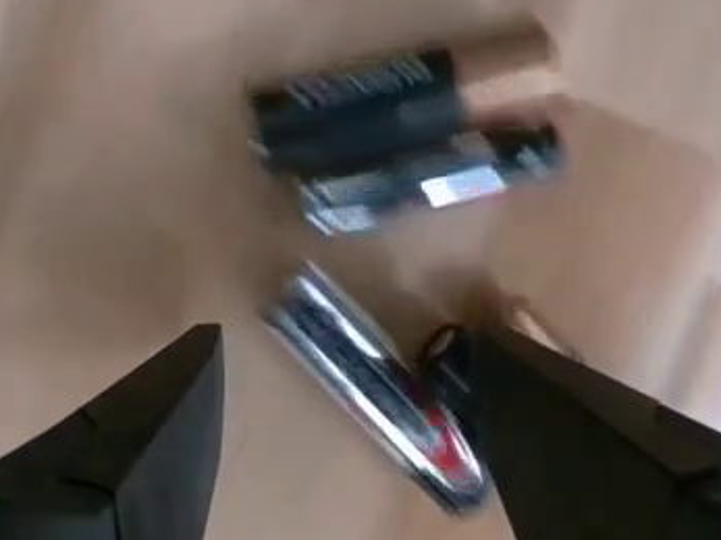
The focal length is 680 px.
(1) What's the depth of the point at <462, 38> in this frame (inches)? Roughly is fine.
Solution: 5 in.
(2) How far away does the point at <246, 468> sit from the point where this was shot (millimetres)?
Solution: 119 mm.
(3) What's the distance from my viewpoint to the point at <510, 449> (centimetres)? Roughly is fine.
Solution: 9 cm.
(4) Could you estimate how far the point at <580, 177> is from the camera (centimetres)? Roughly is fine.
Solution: 13 cm.
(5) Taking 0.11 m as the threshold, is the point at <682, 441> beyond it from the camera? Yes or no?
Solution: No.
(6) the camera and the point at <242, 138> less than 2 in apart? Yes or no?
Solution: No.
